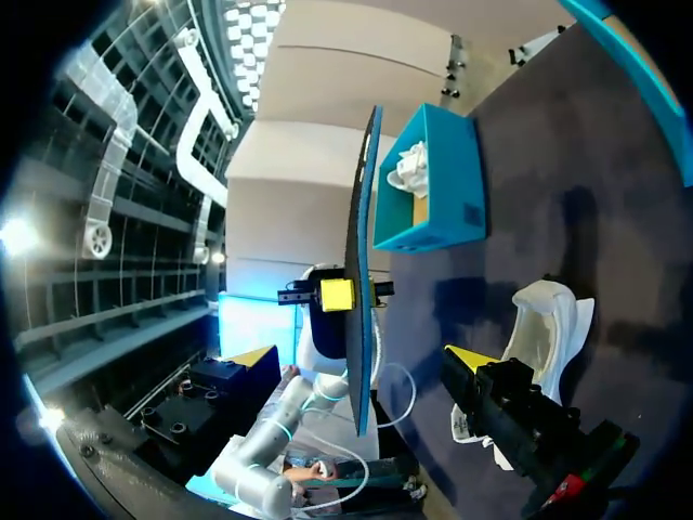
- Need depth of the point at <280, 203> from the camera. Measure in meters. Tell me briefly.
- The depth is 1.63 m.
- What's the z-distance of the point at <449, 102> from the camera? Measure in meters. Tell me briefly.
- Somewhere near 1.77 m.
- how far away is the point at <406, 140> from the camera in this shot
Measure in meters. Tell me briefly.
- 0.55 m from the camera.
